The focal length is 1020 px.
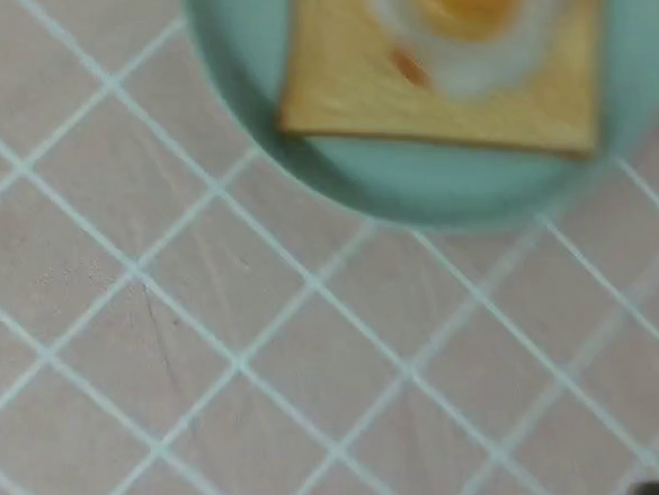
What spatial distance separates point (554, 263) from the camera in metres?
0.40

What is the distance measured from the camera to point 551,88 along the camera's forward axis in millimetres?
360

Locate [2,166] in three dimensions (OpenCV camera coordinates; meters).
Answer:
(-0.109, -0.027, 0.357)

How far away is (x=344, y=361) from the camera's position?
1.234 feet

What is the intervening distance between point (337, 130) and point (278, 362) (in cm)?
8.6

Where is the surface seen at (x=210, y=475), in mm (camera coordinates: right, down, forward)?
(-42, 81, 363)

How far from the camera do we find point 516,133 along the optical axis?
363mm

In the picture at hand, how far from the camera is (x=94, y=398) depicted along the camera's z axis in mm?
358

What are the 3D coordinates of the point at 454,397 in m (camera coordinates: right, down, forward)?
(0.047, 0.057, 0.383)

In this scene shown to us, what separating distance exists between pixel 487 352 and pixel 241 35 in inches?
5.80

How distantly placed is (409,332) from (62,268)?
12.5 centimetres

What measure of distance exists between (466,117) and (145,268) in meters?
0.12

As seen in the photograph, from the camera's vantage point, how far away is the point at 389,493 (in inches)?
14.77

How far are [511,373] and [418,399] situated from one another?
39 millimetres

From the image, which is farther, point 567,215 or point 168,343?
point 567,215

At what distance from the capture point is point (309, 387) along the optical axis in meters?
0.37

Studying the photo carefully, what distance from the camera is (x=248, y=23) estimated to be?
37.2cm

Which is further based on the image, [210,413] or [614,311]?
[614,311]

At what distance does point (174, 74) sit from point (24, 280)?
0.288ft

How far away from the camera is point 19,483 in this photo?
0.35 m
